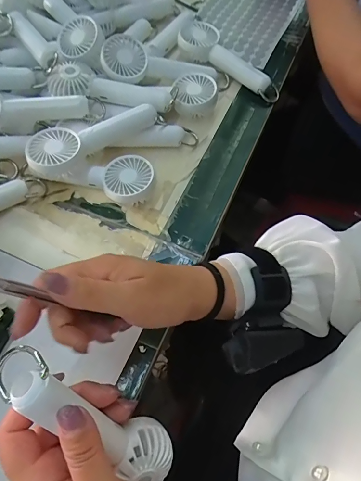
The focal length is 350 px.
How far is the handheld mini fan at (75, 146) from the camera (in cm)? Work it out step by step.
Endpoints: (25, 156), (154, 123)
Physical size ≈ 14.5 cm
Apparent size = √((154 − 25)² + (156 − 123)²) = 133 px
Depth = focal length × physical size / apparent size = 350 × 14.5 / 133 = 38.2 cm
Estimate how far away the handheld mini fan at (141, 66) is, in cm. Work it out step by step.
Endpoints: (106, 40), (217, 81)
Physical size ≈ 14.8 cm
Apparent size = √((217 − 106)² + (81 − 40)²) = 118 px
Depth = focal length × physical size / apparent size = 350 × 14.8 / 118 = 43.9 cm
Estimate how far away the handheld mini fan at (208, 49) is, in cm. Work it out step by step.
Endpoints: (177, 35), (278, 92)
Physical size ≈ 15.6 cm
Apparent size = √((278 − 177)² + (92 − 35)²) = 116 px
Depth = focal length × physical size / apparent size = 350 × 15.6 / 116 = 47.1 cm
